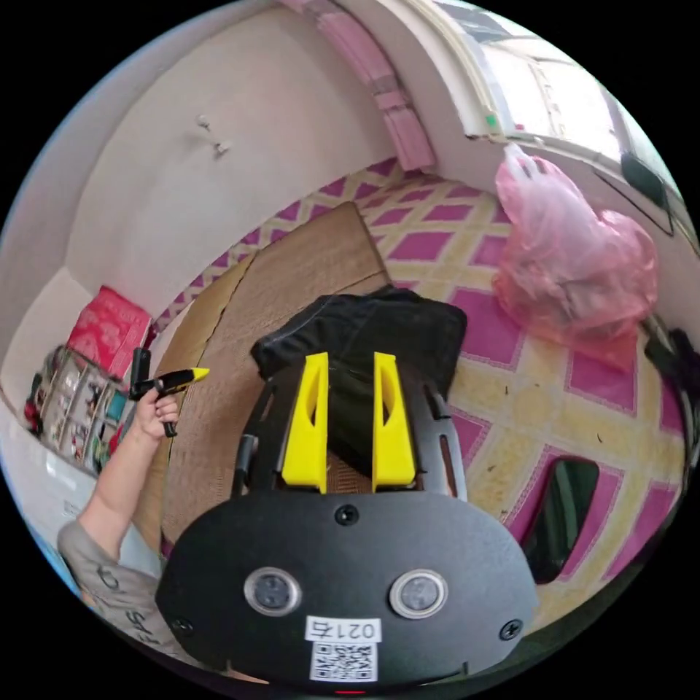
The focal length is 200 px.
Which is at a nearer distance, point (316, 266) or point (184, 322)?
point (316, 266)

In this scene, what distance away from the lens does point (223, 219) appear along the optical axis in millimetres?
1506

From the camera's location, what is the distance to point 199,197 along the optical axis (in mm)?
1256

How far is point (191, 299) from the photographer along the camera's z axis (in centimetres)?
211.1

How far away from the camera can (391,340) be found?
0.486 meters

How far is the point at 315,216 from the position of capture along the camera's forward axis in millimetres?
1630

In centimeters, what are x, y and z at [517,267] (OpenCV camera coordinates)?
(39.2, -21.1, 37.6)

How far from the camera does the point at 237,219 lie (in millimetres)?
1554

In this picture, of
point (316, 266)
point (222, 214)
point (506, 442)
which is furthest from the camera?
point (222, 214)

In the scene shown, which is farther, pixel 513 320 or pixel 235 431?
pixel 235 431

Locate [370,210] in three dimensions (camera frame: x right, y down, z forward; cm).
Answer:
(12.0, -98.9, 119.9)

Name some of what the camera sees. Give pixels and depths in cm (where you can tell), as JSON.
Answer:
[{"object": "pink plastic bag", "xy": [575, 284]}, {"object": "black jeans", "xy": [357, 329], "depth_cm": 54.8}, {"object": "red box", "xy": [109, 329]}]

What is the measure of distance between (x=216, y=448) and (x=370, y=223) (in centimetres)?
133.0

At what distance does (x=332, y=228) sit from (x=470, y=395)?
1.337 m

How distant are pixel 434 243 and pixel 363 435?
29.73 inches

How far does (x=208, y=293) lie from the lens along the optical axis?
5.954 ft

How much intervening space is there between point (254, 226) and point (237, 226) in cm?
17.6

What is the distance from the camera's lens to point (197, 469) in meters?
0.579
